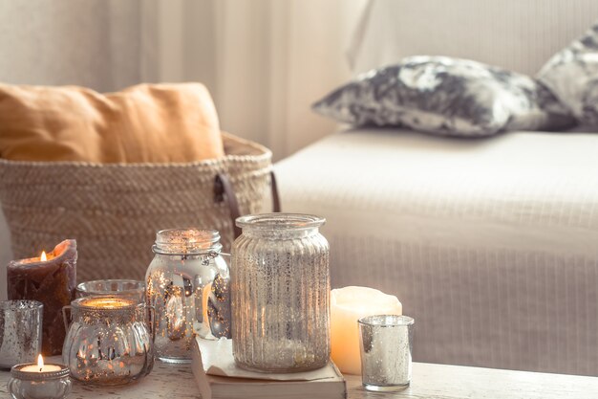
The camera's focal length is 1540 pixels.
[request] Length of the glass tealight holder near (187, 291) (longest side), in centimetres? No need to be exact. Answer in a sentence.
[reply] The actual length of the glass tealight holder near (187, 291) is close to 17 centimetres.
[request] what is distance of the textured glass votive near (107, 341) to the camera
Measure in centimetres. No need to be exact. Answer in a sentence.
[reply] Relative to the camera, the textured glass votive near (107, 341) sits at a depth of 184 centimetres.
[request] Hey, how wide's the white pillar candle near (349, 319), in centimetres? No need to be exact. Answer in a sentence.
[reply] To fit around the white pillar candle near (349, 319), the fingers should spread 10 centimetres.
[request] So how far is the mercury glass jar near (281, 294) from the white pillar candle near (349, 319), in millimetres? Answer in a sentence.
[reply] In the real scene, the mercury glass jar near (281, 294) and the white pillar candle near (349, 319) are separated by 139 millimetres, point to point.
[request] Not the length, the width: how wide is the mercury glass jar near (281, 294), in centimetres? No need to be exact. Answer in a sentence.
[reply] Measured across, the mercury glass jar near (281, 294) comes to 11 centimetres.
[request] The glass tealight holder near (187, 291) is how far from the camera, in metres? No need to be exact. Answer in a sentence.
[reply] From the lens, the glass tealight holder near (187, 291) is about 1.95 metres away.
